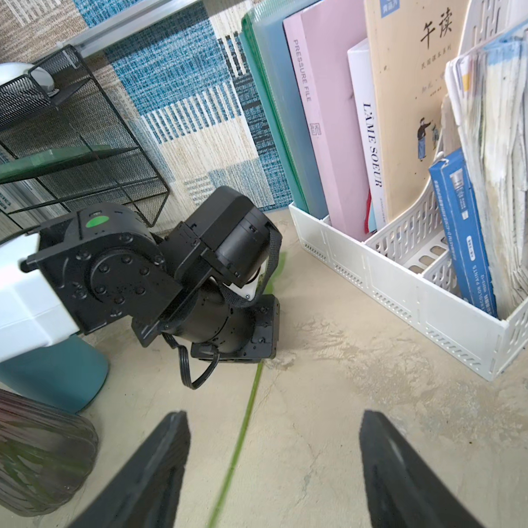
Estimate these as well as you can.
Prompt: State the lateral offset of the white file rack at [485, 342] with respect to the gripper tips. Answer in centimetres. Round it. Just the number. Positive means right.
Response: 19

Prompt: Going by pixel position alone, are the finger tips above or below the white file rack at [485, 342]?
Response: Below

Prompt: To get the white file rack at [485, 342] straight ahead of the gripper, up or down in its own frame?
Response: down

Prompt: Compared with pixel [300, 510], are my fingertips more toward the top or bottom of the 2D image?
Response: Top

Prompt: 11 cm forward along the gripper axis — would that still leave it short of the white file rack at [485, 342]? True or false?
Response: True

